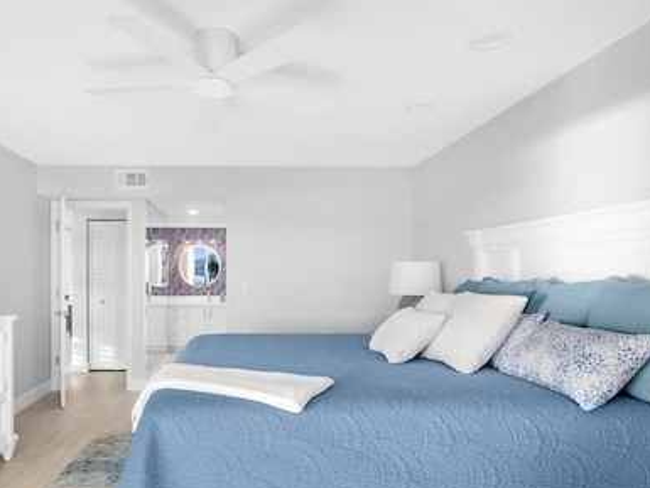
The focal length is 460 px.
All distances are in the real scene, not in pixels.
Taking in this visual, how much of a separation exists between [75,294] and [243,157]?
2926 millimetres

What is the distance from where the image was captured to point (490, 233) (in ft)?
11.5

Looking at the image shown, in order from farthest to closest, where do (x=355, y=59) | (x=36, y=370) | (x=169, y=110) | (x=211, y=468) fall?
(x=36, y=370), (x=169, y=110), (x=355, y=59), (x=211, y=468)

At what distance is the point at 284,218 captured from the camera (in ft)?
15.9

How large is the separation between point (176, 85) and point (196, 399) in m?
1.53

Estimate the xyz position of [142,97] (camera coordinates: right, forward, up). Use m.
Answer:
(-1.17, 2.84, 0.93)

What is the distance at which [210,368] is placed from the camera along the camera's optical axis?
201 cm

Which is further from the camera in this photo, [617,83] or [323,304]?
[323,304]

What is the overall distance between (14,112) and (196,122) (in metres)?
1.26

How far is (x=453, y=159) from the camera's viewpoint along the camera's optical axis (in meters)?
4.26

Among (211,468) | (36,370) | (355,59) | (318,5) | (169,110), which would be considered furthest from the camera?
(36,370)

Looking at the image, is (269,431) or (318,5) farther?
(318,5)

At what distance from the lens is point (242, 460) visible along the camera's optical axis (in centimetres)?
149

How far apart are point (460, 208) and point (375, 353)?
1.83m

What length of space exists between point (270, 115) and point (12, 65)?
1.66 metres

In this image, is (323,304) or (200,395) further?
(323,304)

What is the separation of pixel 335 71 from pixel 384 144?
161 cm

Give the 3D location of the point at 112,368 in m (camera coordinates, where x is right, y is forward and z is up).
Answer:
(-2.74, 5.44, -1.60)

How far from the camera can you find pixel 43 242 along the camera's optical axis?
14.4 feet

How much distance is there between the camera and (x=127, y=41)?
213 cm

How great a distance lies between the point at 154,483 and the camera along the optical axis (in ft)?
4.61

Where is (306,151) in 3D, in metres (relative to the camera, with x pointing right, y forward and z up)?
(-0.21, 4.34, 0.84)

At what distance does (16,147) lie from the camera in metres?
3.73
